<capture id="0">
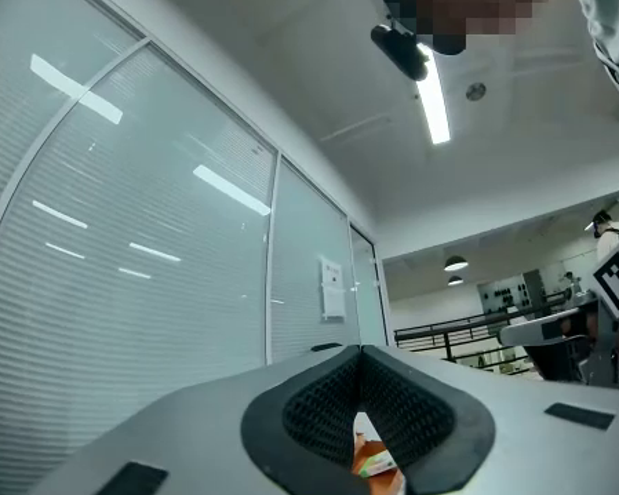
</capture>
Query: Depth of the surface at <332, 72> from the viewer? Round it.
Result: 6ft
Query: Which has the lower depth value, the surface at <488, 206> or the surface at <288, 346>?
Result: the surface at <288, 346>
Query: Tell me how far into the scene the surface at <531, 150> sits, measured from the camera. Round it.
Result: 7ft
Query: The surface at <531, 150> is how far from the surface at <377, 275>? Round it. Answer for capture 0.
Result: 11ft
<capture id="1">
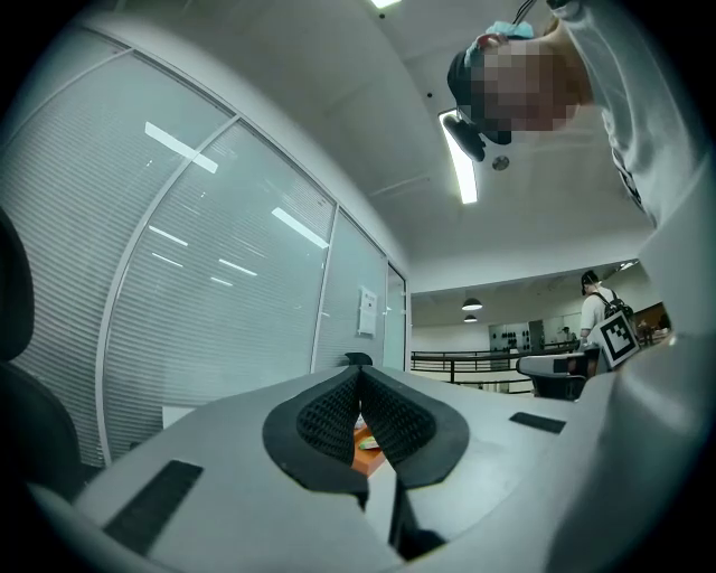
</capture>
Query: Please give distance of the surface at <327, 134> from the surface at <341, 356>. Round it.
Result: 8ft
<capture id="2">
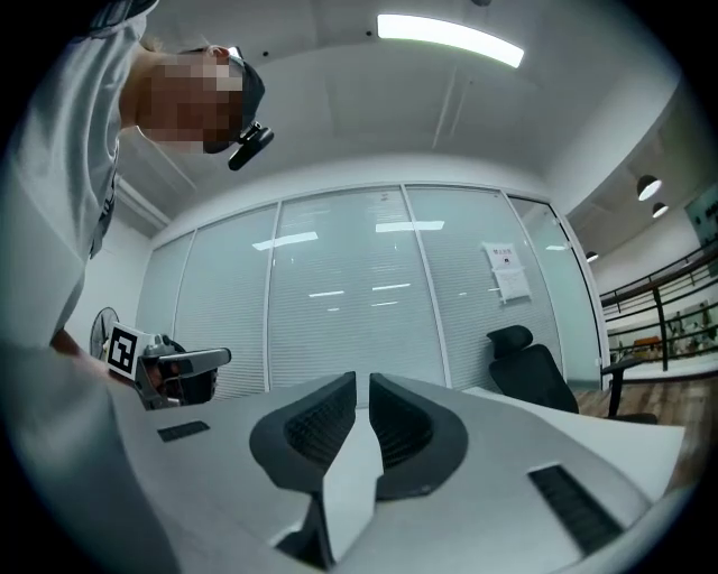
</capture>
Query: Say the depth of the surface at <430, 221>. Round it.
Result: 4ft
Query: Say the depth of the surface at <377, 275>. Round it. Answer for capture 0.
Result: 10ft
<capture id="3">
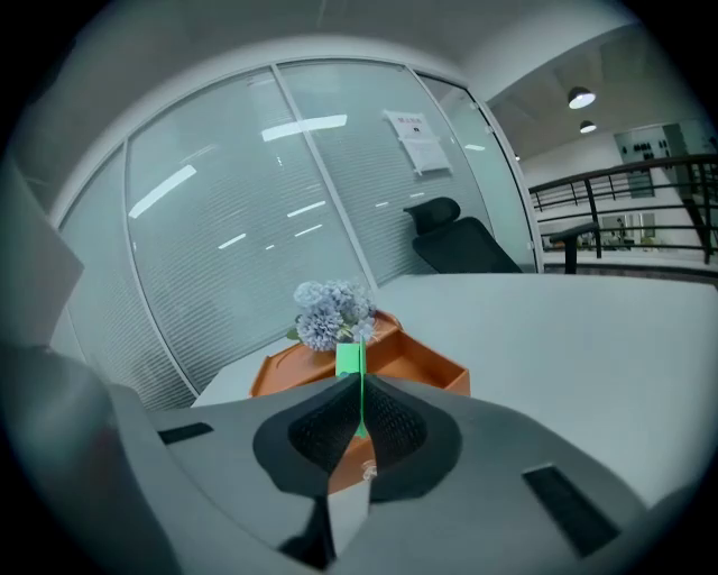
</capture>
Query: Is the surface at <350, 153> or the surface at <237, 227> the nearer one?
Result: the surface at <237, 227>
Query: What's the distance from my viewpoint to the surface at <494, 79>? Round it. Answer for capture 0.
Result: 5ft
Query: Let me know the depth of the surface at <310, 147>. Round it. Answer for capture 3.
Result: 2ft
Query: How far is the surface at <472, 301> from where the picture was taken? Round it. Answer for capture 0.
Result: 16ft
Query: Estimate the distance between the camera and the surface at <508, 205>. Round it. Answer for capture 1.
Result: 8ft
